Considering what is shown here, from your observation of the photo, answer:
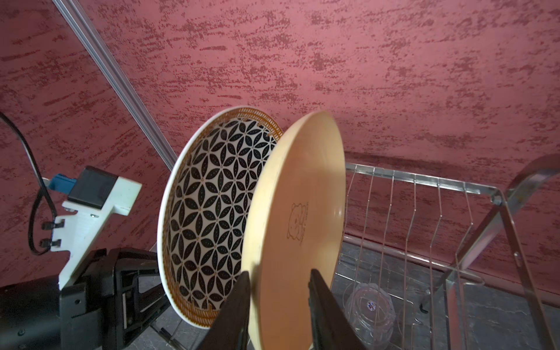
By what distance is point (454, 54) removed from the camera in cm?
23.2

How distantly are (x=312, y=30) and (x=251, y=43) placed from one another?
0.347 ft

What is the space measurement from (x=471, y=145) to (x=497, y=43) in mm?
130

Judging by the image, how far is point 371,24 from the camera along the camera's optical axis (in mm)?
245

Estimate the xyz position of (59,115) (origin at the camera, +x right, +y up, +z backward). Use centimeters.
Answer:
(-51.0, 12.2, -46.2)

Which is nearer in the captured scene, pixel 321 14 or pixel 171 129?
pixel 321 14

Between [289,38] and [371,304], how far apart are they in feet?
1.363

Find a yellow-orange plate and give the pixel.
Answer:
(297, 230)

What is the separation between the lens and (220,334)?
0.061m

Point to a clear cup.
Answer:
[371,305]

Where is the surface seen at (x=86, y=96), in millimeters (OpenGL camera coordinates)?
(-485, 176, -500)

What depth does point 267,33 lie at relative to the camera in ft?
1.003

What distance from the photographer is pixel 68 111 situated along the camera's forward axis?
475mm

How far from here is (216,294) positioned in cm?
19.3

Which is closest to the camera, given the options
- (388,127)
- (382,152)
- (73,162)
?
(388,127)

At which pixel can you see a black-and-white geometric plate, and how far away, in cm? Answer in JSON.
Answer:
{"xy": [208, 218], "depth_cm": 19.8}

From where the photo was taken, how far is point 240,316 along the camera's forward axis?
69 millimetres

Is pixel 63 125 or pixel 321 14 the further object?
pixel 63 125

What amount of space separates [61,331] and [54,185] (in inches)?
4.14

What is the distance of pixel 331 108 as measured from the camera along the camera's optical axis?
13.40 inches
